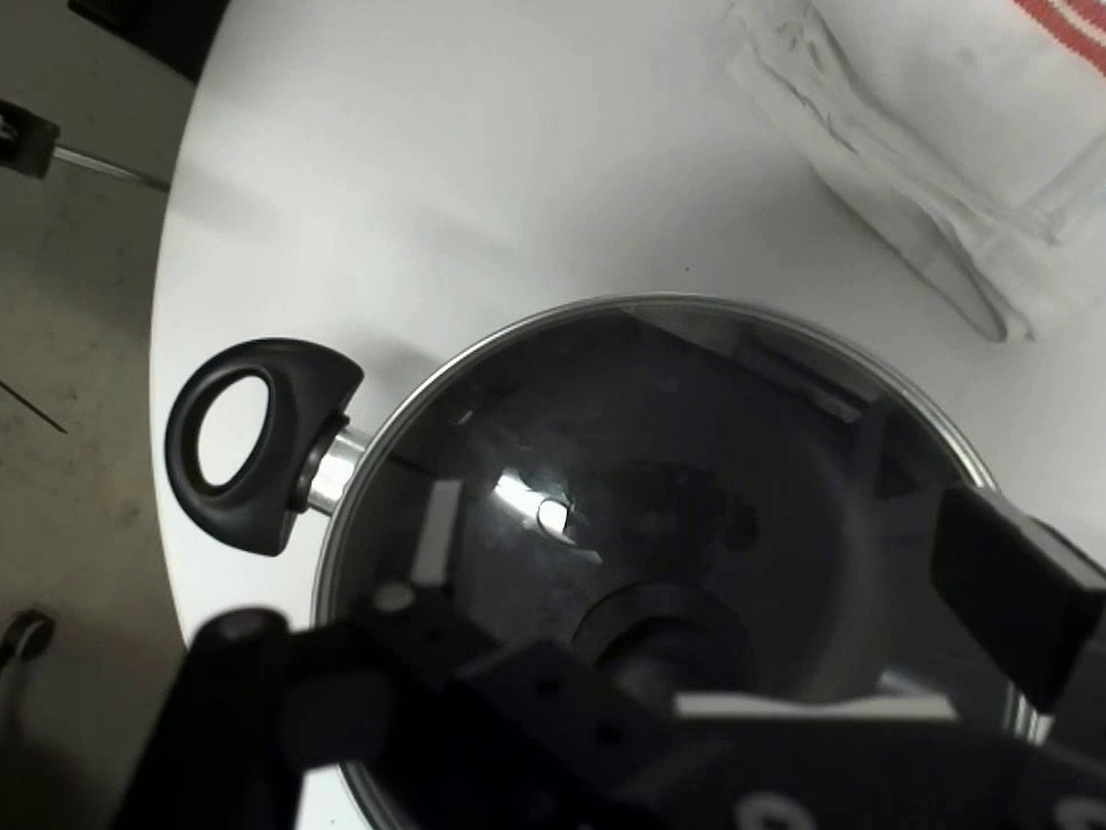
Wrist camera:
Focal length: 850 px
Query: The loop handle seen at (300, 421) — how long is it (millimetres)? Just the number.
Result: 78
Query: Can you estimate how wide the loop handle seen at (300, 421) actually is (millimetres)? Just the number.
Result: 54
